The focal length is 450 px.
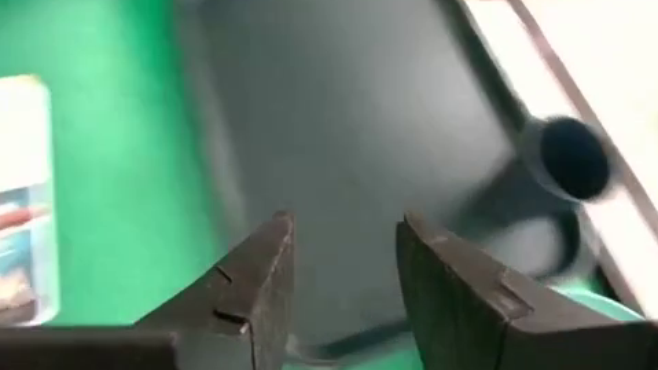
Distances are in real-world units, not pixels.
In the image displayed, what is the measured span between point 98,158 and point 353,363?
0.287 metres

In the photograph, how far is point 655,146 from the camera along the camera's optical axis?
1.769 m

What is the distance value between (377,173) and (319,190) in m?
0.064

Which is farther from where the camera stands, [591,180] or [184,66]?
[184,66]

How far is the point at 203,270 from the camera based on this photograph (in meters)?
0.382

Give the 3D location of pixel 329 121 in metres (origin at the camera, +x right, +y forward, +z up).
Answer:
(0.000, 0.462, 0.066)

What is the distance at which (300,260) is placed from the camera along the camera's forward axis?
396mm

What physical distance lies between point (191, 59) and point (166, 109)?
6.0 cm

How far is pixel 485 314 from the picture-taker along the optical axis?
65mm

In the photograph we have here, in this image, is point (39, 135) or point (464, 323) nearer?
point (464, 323)

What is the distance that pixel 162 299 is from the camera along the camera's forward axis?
0.367m

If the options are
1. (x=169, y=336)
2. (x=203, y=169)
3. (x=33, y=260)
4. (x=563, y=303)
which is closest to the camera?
(x=169, y=336)

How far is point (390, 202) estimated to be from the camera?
0.440 meters

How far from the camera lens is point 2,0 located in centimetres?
43.8

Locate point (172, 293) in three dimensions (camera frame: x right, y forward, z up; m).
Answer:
(-0.130, 0.370, -0.090)

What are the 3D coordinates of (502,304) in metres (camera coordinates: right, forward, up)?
(0.024, 0.064, -0.017)

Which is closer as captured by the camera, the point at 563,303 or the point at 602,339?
the point at 602,339

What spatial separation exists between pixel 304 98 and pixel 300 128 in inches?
1.47

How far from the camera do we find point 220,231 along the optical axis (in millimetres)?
397

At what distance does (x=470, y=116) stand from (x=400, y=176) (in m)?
0.122

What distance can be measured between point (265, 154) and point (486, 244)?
23.0 cm

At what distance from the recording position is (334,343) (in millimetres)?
376

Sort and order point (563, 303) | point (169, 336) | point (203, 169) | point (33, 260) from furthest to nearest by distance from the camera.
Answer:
point (203, 169) > point (33, 260) > point (563, 303) > point (169, 336)
